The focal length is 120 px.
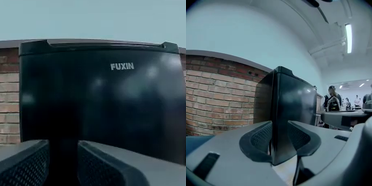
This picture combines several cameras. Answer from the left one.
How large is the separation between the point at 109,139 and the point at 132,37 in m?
0.68

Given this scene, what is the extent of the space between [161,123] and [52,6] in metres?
0.74

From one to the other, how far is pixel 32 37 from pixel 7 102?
38.6cm

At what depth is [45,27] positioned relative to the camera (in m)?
0.56

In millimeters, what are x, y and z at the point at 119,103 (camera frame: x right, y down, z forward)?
(53, 21, 249)

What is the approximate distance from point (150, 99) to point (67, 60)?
195 millimetres

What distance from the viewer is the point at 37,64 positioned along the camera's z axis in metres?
0.21

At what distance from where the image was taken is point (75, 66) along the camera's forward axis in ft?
0.76

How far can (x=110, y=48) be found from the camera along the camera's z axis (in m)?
0.25

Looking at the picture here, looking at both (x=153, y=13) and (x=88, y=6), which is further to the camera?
(x=153, y=13)

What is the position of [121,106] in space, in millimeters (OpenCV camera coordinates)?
(56, 27, 249)

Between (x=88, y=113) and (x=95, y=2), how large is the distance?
0.74 m

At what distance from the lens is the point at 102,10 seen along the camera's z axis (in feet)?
2.21

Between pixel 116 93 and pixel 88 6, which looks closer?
pixel 116 93

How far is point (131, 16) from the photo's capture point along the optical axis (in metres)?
0.74

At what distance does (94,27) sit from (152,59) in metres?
0.48

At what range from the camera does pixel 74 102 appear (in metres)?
0.23

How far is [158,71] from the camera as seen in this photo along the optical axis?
11.26 inches

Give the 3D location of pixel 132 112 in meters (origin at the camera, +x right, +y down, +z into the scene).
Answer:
(0.081, 0.040, 0.255)

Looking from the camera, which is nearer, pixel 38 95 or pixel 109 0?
pixel 38 95

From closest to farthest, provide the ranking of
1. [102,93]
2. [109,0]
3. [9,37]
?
1. [102,93]
2. [9,37]
3. [109,0]

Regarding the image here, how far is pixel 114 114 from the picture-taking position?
0.24 meters

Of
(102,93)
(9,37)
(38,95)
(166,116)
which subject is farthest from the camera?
(9,37)
